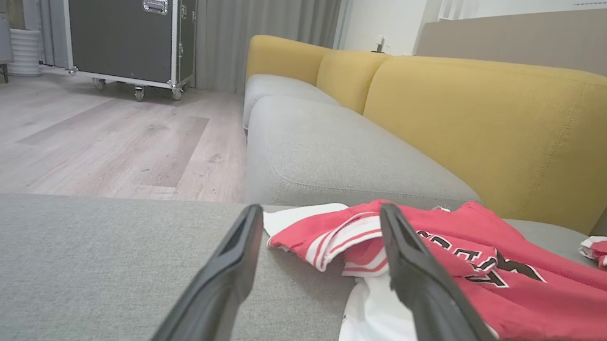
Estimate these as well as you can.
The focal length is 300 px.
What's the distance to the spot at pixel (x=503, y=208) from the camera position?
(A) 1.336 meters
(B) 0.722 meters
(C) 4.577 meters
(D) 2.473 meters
(B) 0.722 meters
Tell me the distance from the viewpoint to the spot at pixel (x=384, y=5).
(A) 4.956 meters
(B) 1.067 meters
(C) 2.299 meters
(C) 2.299 meters
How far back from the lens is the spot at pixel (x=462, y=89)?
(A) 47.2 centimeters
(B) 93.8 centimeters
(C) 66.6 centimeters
(B) 93.8 centimeters
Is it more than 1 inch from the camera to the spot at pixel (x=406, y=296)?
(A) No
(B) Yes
(B) Yes
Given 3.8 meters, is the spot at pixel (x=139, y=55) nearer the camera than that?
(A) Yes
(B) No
(A) Yes
